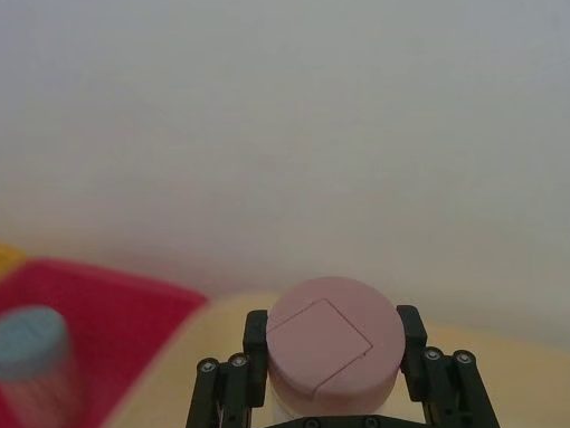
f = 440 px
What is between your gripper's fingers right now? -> A pink-capped container
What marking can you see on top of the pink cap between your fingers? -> It has thin, dark angular lines that look like part of a square.
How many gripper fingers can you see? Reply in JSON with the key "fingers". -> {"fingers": 2}
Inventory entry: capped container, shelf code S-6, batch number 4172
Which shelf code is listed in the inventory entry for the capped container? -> S-6
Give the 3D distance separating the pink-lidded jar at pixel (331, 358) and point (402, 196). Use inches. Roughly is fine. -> Approx. 9 inches
